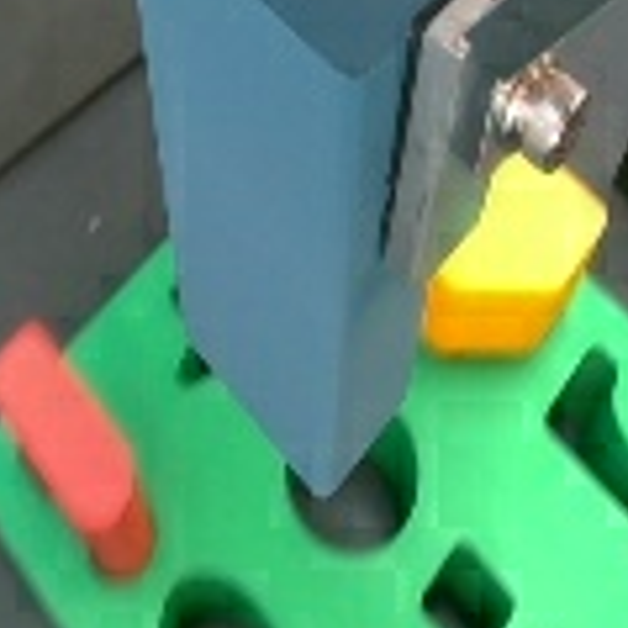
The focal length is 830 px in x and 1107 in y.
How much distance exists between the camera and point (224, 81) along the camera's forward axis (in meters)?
0.135

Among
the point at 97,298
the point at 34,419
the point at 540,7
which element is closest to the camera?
the point at 540,7

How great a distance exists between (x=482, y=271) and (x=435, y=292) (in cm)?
1.8

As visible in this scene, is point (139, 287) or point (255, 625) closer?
point (255, 625)

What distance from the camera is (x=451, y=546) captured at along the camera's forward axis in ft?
1.041

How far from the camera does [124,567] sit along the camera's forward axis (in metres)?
0.296

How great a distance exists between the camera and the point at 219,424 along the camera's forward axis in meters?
0.332

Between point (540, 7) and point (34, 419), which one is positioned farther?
point (34, 419)

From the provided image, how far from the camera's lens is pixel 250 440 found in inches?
12.99

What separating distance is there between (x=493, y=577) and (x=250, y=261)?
0.192m

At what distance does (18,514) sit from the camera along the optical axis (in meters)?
0.315

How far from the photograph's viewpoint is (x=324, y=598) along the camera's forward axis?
308 mm

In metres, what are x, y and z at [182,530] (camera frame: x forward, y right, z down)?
(0.316, -0.051, 0.062)

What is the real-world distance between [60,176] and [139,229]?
52 millimetres

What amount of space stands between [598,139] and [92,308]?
0.907 ft

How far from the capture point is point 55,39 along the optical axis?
0.432m

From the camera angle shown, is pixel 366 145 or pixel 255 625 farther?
pixel 255 625

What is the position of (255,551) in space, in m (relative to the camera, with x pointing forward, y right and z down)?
(0.314, -0.022, 0.067)

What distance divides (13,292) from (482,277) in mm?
237

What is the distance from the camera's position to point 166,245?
1.185ft

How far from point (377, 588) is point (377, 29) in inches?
8.78

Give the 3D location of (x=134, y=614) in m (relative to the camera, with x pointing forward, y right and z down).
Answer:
(0.303, -0.066, 0.083)

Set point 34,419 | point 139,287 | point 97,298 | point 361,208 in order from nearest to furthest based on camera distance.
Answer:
point 361,208
point 34,419
point 139,287
point 97,298
